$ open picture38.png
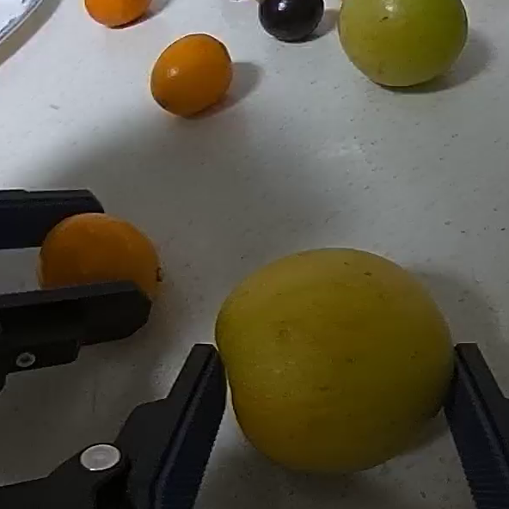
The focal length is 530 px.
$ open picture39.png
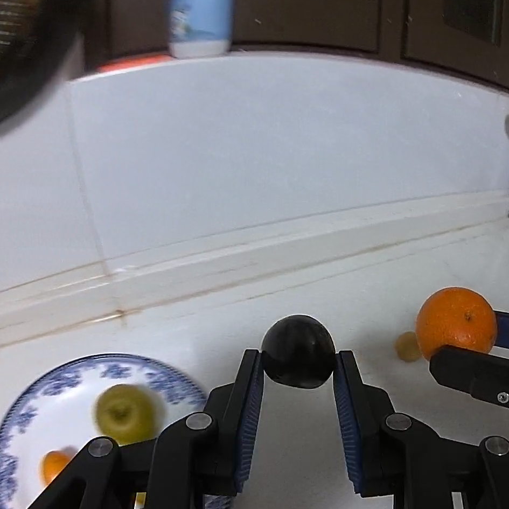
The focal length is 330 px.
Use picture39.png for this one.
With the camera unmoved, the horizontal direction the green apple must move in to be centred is right.
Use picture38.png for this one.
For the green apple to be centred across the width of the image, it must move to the left.
